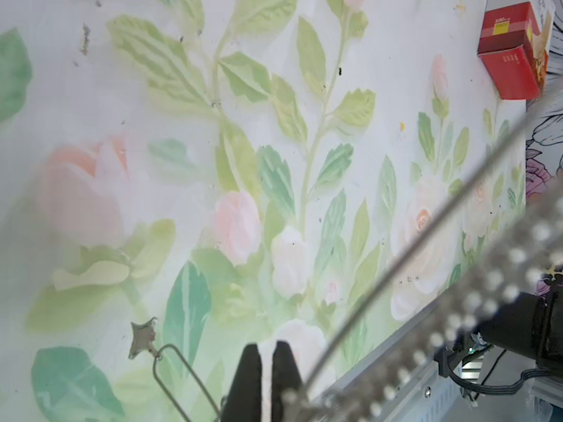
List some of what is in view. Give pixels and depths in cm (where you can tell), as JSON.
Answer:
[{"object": "star pendant", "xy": [142, 339], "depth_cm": 16.9}, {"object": "necklace", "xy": [541, 236]}]

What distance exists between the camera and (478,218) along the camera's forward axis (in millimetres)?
454

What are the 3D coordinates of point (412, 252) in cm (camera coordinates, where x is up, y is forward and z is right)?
(-3.3, 32.9, 11.7)

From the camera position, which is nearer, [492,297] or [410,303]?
[492,297]

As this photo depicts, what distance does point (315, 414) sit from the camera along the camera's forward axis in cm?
7.4

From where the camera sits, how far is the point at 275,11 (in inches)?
7.83

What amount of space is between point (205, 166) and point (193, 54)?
5.3 centimetres

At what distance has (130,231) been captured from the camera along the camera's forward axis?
0.158 m

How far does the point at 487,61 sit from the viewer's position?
0.417 metres

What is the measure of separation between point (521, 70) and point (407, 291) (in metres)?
0.290

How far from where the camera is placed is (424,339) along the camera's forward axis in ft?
0.231

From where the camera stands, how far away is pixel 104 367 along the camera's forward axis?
0.520 feet

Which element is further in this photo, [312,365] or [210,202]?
[312,365]

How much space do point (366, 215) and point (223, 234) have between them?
0.442ft

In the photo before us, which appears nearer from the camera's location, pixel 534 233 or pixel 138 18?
pixel 534 233

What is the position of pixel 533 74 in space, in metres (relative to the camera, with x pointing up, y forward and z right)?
(0.154, 0.415, 0.299)

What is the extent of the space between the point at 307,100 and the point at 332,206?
0.073 metres

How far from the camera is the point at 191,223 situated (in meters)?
0.178
